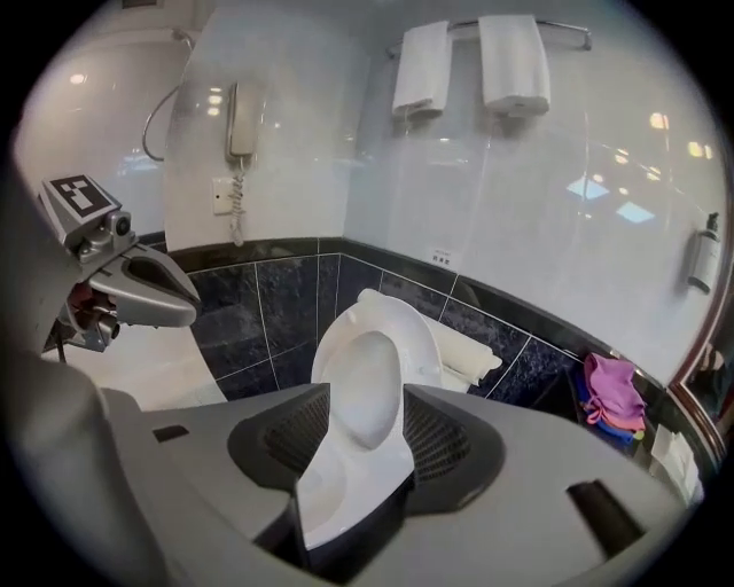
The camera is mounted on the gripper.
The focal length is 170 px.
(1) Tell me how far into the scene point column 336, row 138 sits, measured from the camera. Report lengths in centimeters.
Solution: about 45.7cm
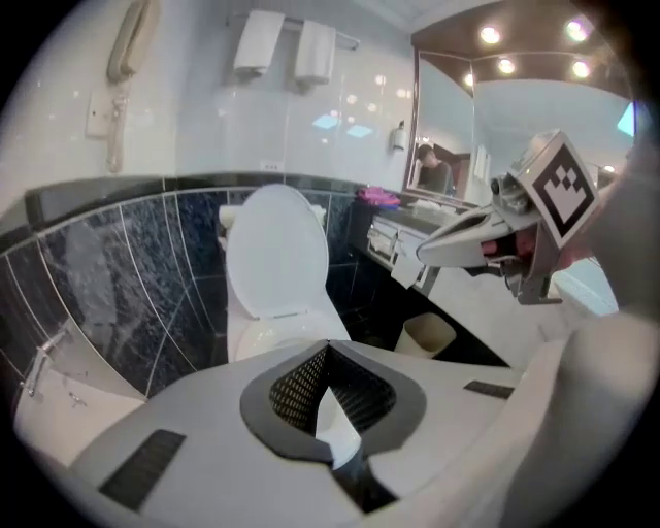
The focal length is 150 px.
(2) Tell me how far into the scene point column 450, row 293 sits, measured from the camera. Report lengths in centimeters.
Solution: about 37.3cm
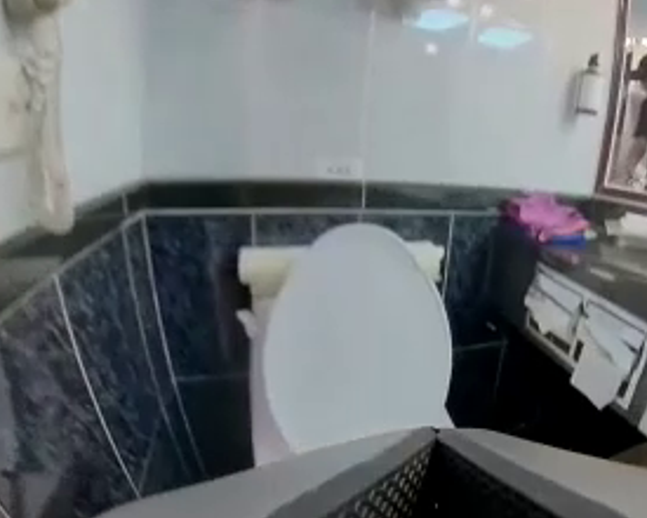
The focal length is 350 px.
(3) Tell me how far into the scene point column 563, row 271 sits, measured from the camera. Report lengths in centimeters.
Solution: about 59.2cm
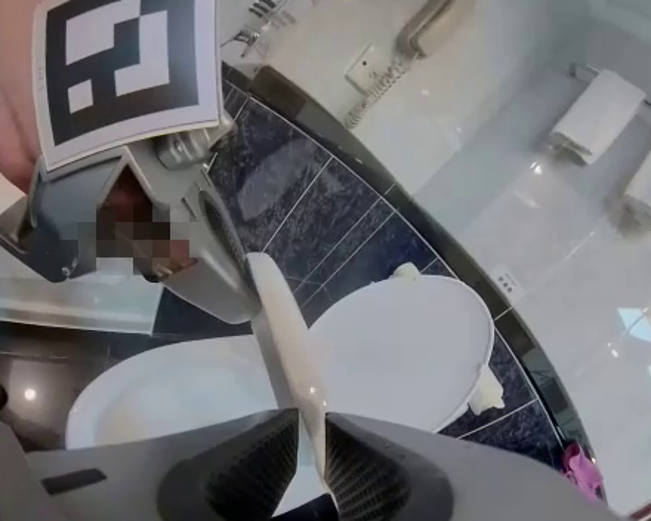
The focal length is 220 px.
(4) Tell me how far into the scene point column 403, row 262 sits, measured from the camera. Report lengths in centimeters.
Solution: about 70.6cm
